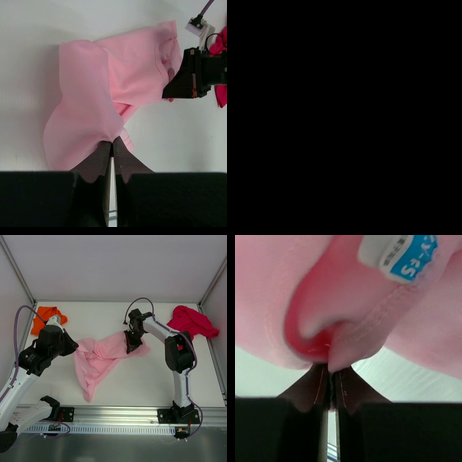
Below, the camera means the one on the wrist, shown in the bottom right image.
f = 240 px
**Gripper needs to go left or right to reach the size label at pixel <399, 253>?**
Right.

